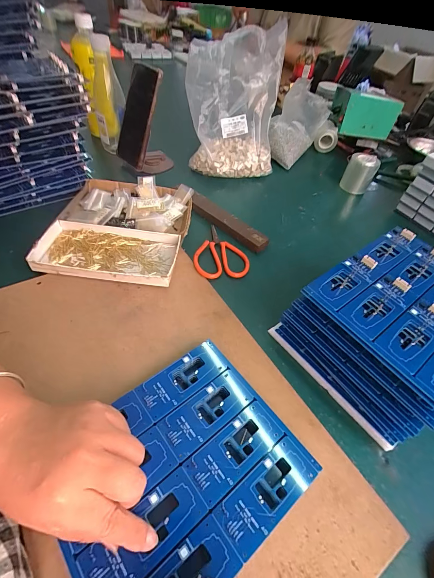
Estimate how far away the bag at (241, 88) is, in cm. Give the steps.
Endpoints: (245, 25), (228, 178)
True size ≈ 30.4 cm
Size in pixels = √((245 − 228)² + (178 − 25)²) = 154 px
Focal length ≈ 290 px
Depth = focal length × true size / size in pixels = 290 × 30.4 / 154 = 57.2 cm
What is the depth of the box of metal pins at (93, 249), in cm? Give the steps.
Endpoints: (34, 244), (175, 262)
True size ≈ 20.4 cm
Size in pixels = √((175 − 34)² + (262 − 244)²) = 142 px
Depth = focal length × true size / size in pixels = 290 × 20.4 / 142 = 41.7 cm
